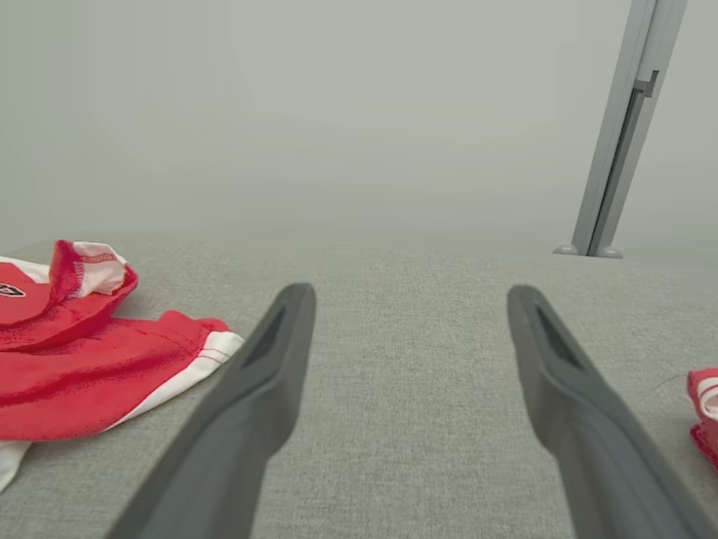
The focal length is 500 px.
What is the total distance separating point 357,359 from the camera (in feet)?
0.990

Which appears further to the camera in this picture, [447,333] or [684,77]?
[684,77]

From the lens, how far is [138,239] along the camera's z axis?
47.4 centimetres

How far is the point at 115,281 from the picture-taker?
36.1 centimetres

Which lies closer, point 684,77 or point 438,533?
point 438,533

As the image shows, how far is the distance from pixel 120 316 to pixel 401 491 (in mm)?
224

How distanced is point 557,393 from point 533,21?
2.112ft

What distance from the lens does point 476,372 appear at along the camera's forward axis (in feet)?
0.947

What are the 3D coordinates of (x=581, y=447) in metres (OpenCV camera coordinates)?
(0.031, 0.025, 0.066)

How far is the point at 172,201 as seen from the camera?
0.782 meters

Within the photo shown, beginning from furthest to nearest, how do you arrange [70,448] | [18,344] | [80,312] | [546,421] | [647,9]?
[647,9] → [80,312] → [18,344] → [70,448] → [546,421]

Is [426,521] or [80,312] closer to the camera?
[426,521]

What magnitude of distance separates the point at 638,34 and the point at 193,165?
0.629 metres

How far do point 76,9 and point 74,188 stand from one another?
25.3cm

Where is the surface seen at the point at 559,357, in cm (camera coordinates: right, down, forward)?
(3.3, 1.5, 7.9)

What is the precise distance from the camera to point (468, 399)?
0.270m

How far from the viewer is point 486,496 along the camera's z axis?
0.720 ft

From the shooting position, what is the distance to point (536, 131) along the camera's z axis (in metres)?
0.657

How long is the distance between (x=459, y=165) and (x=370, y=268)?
345 mm

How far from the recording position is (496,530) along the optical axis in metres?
0.206

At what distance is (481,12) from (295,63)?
24.6cm

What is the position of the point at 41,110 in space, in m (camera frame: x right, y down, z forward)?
(-0.439, -0.221, 0.739)

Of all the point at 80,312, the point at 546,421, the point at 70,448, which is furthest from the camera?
the point at 80,312
